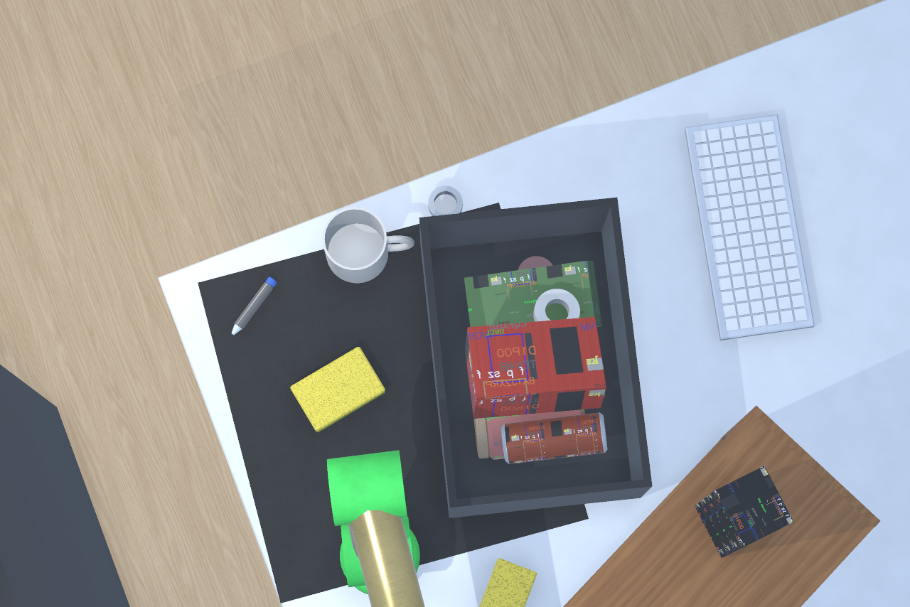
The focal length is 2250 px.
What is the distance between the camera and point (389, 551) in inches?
105.53

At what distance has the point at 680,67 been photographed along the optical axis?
3.87 metres

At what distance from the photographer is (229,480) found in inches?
147.37

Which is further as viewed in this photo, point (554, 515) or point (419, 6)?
point (419, 6)

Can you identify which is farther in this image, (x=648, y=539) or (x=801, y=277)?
(x=801, y=277)

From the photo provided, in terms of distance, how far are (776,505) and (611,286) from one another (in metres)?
0.59

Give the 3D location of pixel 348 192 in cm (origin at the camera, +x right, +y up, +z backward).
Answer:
(-18.1, 19.0, -382.9)

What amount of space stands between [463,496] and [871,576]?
22.00 inches

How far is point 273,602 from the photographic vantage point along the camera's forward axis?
370.9 cm

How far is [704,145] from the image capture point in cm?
310.2

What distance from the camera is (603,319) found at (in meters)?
3.07

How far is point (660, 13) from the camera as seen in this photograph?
3.89m

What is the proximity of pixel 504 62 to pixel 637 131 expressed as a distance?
787 millimetres

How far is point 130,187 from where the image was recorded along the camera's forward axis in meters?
3.83

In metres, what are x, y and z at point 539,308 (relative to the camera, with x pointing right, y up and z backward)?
(0.112, -0.007, -2.965)

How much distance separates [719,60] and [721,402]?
990 mm

